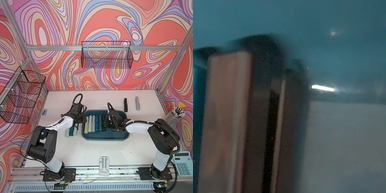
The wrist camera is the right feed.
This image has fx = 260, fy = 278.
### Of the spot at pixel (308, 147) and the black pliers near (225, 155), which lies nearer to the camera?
The black pliers near (225, 155).

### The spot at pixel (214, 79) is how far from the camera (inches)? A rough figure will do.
4 inches.

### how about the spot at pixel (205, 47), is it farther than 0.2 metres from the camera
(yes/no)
No.

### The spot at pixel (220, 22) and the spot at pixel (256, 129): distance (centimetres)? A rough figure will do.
4 centimetres.

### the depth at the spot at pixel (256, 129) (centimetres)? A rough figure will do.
9 centimetres.

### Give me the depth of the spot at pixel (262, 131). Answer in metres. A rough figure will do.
0.10 metres.

